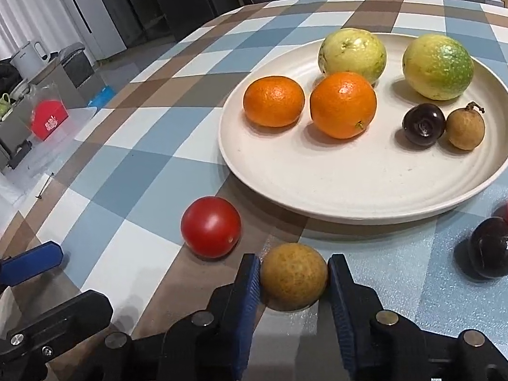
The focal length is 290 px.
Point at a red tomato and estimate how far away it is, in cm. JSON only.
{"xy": [211, 223], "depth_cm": 13.7}
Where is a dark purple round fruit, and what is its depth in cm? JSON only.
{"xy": [425, 120], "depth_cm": 14.9}
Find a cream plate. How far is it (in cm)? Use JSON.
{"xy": [375, 178], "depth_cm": 15.9}
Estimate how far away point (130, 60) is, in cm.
234.3
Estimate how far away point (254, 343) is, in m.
0.12
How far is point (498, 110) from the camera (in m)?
0.15
